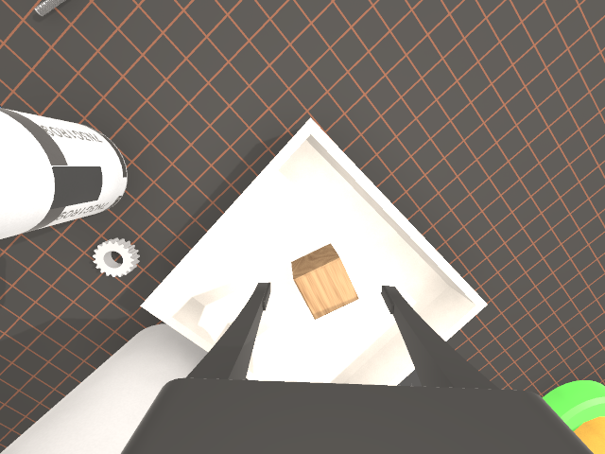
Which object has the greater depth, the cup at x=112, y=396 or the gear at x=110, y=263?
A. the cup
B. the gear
B
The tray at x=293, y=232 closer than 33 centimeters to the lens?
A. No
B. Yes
B
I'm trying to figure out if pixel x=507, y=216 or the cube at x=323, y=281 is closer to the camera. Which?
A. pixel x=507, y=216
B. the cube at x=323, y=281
B
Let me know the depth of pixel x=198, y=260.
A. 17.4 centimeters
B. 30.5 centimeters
A
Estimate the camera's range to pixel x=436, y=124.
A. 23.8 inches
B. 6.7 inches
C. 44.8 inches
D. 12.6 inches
B
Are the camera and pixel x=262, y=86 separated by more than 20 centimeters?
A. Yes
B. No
B
